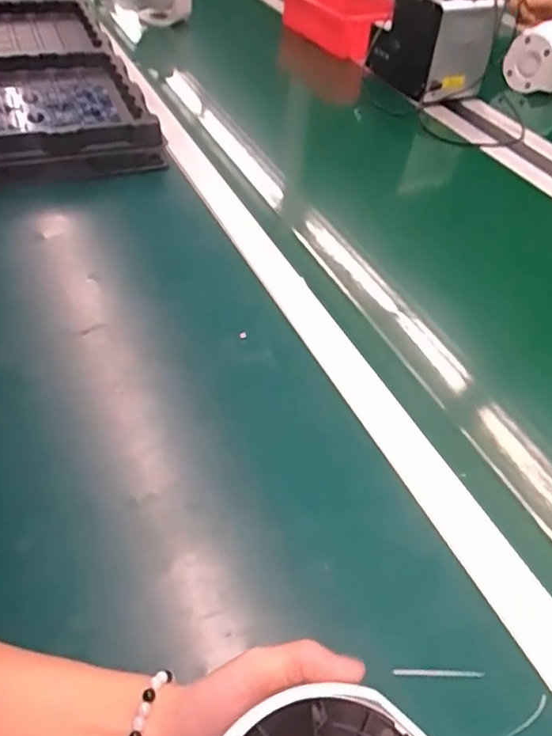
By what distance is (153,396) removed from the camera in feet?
1.610

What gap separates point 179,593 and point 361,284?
37.5cm

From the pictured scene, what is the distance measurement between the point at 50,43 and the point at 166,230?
2.131ft

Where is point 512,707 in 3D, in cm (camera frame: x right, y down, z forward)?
(13.4, 19.3, 33.8)

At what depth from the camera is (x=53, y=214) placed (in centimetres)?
66.1

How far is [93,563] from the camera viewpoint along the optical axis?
377 mm

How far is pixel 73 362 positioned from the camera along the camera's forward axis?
0.511 metres

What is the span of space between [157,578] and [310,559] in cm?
10.0

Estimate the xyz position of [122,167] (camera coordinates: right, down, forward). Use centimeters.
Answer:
(-18.9, -24.6, 73.2)

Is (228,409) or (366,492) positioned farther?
(228,409)

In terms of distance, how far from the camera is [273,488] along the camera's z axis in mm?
433

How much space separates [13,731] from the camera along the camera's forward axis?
10.59 inches

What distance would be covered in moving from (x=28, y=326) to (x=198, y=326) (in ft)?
0.491

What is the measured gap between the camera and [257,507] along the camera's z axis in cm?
42.1

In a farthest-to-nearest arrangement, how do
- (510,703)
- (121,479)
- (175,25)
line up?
(175,25), (121,479), (510,703)

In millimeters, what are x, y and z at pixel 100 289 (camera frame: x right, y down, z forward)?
(-171, -76, 579)

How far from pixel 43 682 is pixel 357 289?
455mm

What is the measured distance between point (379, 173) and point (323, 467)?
877 millimetres

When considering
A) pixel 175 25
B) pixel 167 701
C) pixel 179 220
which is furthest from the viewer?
pixel 175 25

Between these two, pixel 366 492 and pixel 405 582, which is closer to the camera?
pixel 405 582

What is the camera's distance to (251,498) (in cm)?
42.7

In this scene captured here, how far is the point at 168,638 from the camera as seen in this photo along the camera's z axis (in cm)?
34.9
